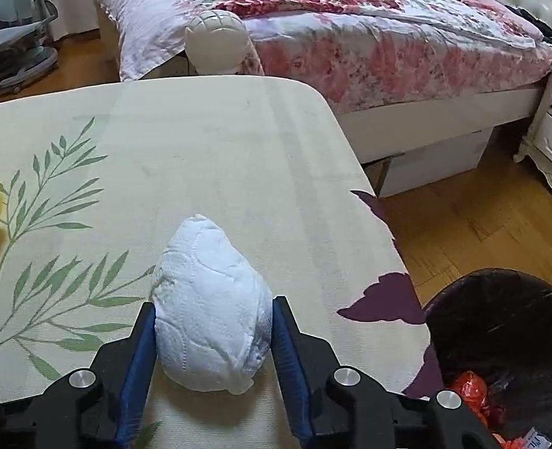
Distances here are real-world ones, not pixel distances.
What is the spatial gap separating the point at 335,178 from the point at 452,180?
1.31 metres

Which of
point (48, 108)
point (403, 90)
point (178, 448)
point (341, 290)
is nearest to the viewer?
point (178, 448)

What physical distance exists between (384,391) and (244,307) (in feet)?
0.16

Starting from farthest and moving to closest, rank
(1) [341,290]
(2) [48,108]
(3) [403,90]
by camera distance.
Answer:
(3) [403,90]
(2) [48,108]
(1) [341,290]

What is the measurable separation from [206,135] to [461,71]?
911 mm

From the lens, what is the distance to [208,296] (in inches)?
4.03

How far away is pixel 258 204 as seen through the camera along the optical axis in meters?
0.18

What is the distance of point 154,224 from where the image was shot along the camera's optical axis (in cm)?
16.5

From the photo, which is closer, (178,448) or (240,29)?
(178,448)

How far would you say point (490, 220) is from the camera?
1.18 m

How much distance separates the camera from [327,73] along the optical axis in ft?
2.01

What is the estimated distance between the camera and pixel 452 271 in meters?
1.00

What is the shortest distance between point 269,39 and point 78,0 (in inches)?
97.24

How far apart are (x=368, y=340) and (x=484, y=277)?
181 millimetres

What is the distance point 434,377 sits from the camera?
132mm

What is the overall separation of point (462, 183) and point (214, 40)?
123.0cm

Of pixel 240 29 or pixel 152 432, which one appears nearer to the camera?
pixel 152 432

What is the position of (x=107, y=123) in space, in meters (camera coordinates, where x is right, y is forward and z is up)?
(-0.120, 0.225, 0.075)

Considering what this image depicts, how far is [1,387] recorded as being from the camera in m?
0.10

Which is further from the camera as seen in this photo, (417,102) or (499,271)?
(417,102)

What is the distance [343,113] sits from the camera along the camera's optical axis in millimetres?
712

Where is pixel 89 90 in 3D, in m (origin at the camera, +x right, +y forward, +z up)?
(-0.159, 0.260, 0.120)

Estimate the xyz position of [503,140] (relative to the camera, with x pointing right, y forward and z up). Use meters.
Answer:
(1.289, 1.610, 0.452)
